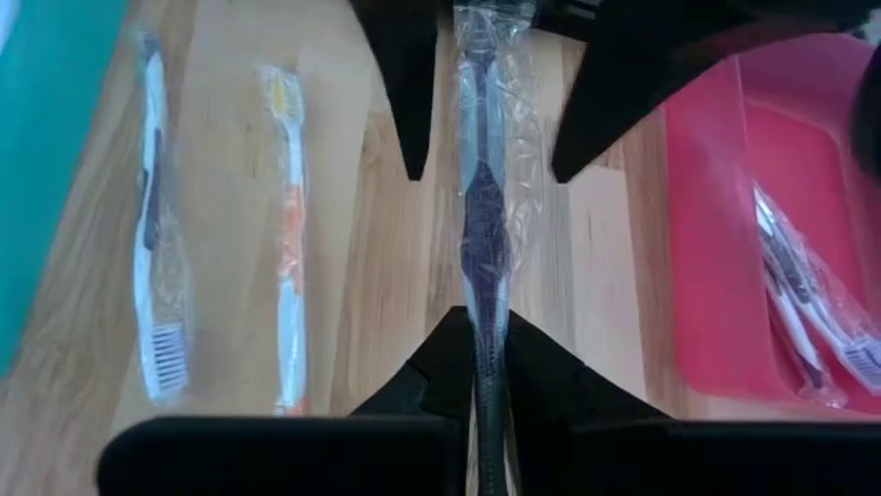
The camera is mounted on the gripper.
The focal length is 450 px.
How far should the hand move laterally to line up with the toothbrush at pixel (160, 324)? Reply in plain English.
From here, 0.132 m left.

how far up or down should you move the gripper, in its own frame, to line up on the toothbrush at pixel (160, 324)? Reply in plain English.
You'd move 0.042 m down.

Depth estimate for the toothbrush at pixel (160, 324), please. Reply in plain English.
That's 0.192 m.

